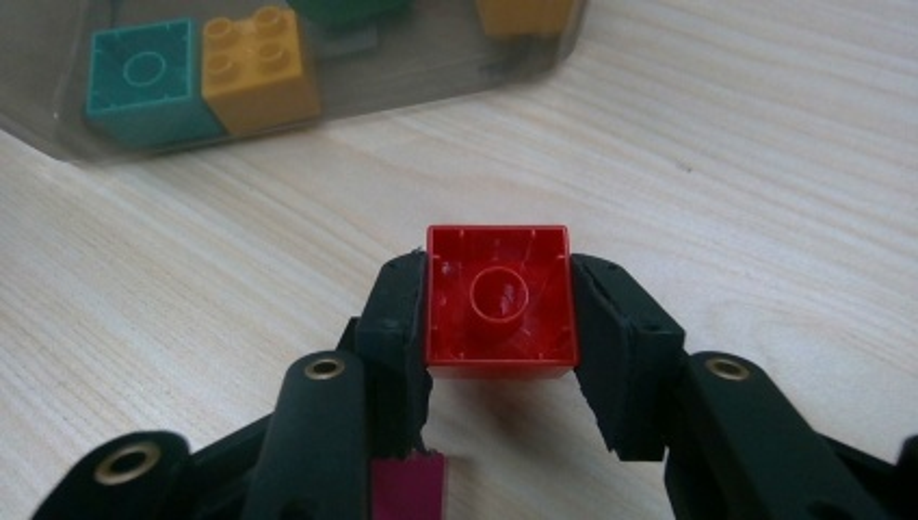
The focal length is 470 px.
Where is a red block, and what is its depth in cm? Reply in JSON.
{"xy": [501, 330], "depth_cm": 9.1}
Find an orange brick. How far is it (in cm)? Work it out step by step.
Position in the image: (258, 92)
Edges: (201, 83), (311, 57)
Size in pixels = √((311 − 201)² + (83 − 57)²) = 113 px
Physical size ≈ 3.4 cm
Depth = focal length × physical size / size in pixels = 470 × 3.4 / 113 = 14.1 cm
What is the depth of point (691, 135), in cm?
15.4
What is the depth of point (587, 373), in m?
0.09
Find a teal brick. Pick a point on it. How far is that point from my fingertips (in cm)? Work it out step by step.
Where the fingertips would meet: at (495, 286), depth ≈ 11.2 cm
Teal brick: at (148, 109), depth ≈ 14.3 cm
Forward = object depth − fingertip depth = 14.3 − 11.2 = 3.1 cm
Right of the fingertips ≈ -10.4 cm
Down from the fingertips ≈ -5.2 cm
Total distance = √(forward² + right² + down²) = √(3.1² + (-10.4)² + (-5.2)²) = 12.0 cm
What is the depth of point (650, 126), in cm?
15.7
